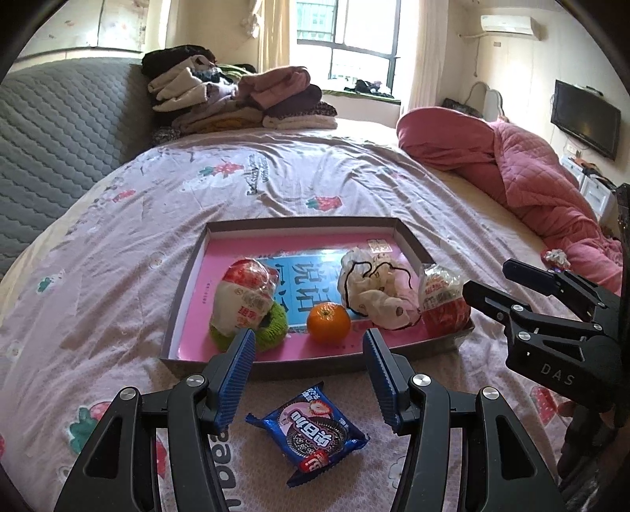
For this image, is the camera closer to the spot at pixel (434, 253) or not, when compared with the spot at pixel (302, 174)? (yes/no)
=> yes
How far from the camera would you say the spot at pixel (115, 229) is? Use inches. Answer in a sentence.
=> The distance from the camera to the spot at pixel (115, 229) is 13.8 in.
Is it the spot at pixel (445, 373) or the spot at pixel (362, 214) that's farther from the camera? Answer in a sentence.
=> Depth comparison of the spot at pixel (445, 373) and the spot at pixel (362, 214): the farther is the spot at pixel (362, 214).
